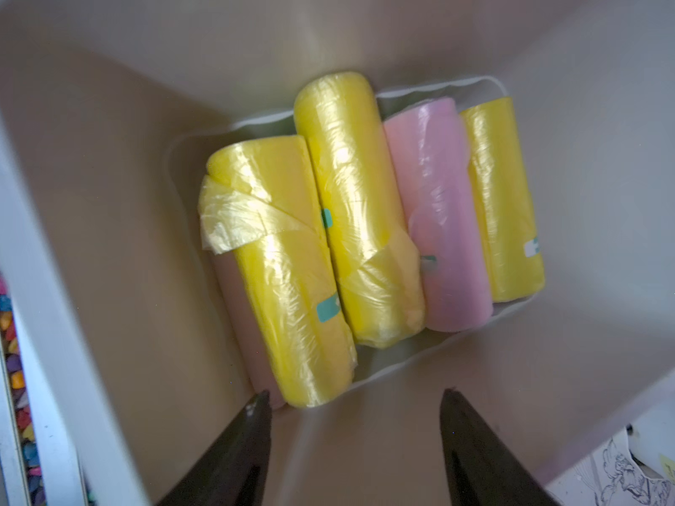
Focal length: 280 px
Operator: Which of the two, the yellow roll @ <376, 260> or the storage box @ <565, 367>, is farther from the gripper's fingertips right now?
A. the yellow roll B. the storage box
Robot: B.
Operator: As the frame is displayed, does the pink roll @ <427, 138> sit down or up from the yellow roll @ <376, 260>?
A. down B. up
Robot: B.
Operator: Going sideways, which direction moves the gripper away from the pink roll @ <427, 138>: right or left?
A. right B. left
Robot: B.
